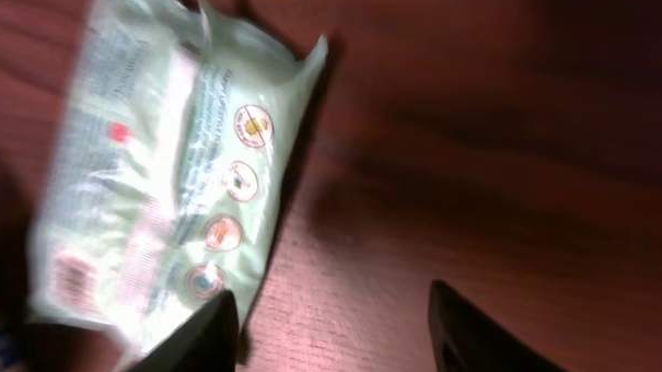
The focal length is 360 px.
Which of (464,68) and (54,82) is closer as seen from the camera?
(464,68)

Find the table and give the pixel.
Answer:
(546,134)

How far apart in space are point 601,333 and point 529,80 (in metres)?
0.09

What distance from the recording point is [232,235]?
0.12m

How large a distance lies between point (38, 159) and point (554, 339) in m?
0.21

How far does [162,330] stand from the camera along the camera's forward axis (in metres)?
0.12

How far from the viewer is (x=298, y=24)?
120 millimetres

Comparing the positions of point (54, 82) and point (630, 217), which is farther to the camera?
point (54, 82)

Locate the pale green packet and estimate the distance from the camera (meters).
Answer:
(164, 176), 0.112 meters

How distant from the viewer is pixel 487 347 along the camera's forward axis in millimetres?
62

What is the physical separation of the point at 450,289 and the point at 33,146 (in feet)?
0.54

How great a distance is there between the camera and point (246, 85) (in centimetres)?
10.3

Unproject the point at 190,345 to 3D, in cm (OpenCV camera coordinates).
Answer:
(-2.6, 3.0, 6.6)

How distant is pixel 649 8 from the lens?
0.345 feet

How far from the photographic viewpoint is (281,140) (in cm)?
10.8

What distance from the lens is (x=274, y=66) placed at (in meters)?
0.11

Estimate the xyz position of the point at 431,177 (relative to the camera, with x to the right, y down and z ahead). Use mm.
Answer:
(34, -3, 120)
